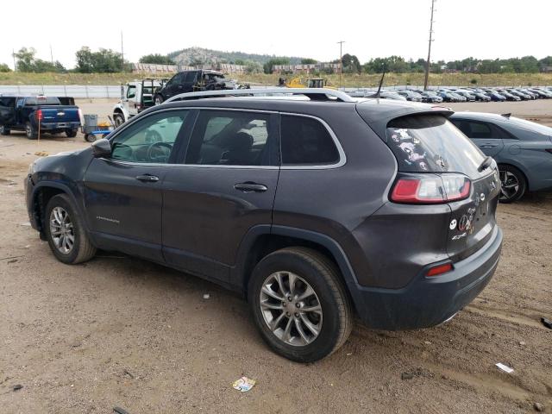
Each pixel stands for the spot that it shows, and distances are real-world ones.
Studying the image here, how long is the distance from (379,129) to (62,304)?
3115 mm

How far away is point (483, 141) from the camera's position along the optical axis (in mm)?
7938

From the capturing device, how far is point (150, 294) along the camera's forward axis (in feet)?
14.2

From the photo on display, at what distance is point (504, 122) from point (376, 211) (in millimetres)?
6381

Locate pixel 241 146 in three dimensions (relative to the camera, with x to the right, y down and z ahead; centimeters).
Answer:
(-27, -46, 353)

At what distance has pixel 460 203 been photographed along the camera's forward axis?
9.25 ft

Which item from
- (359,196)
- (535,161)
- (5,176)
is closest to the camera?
(359,196)

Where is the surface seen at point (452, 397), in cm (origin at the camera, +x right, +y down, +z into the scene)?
(110, 119, 290)

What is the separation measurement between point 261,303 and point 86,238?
2354 millimetres

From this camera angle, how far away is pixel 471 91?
202 ft

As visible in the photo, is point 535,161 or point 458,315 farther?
point 535,161

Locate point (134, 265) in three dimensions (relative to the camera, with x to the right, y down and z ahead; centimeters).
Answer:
(-154, 64, 505)

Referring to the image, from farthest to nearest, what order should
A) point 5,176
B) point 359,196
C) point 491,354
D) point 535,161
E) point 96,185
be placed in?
point 5,176 > point 535,161 > point 96,185 > point 491,354 > point 359,196

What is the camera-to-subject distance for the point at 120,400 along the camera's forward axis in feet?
9.39

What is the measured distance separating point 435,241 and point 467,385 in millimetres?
1051

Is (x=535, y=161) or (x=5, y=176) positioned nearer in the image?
(x=535, y=161)

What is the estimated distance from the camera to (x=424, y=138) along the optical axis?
300 cm

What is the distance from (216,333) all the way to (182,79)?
64.8 feet

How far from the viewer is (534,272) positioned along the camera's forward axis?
488 cm

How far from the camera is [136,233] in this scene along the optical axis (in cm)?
416

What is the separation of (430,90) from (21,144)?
55267 millimetres

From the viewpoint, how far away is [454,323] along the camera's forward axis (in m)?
3.79
